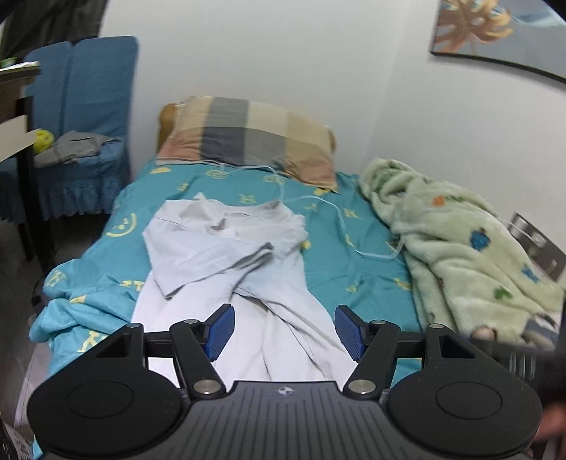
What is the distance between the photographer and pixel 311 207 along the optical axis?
2.685ft

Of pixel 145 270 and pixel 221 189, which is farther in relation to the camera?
pixel 221 189

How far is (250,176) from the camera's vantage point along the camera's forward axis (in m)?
0.904

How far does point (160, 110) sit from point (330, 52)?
898 millimetres

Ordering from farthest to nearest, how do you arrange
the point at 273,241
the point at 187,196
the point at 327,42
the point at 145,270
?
the point at 327,42
the point at 187,196
the point at 273,241
the point at 145,270

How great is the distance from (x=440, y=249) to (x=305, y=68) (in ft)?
3.557

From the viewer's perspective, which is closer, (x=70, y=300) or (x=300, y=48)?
(x=70, y=300)

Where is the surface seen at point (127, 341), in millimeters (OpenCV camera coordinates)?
(-57, 33, 79)

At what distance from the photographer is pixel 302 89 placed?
1.160 meters

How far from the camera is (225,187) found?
0.785m

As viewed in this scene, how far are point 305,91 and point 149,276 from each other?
117.8cm

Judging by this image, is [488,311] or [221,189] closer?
[488,311]

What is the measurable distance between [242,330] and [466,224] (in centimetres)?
55.1

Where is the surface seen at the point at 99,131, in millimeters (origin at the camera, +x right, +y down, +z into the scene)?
(-904, -567, 962)

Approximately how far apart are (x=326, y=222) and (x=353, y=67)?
96.3cm

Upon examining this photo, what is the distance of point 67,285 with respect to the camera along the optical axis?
0.374 meters

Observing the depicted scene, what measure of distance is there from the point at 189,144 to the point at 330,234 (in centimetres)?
64.3

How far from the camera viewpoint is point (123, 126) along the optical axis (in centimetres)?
103.0

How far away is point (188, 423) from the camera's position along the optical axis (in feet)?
0.155

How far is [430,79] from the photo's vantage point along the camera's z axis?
3.195 feet

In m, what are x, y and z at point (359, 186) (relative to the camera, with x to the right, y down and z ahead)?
(0.293, -0.251, 1.027)

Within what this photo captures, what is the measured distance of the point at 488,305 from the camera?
366 millimetres

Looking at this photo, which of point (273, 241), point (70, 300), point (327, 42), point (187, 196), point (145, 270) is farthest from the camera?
point (327, 42)
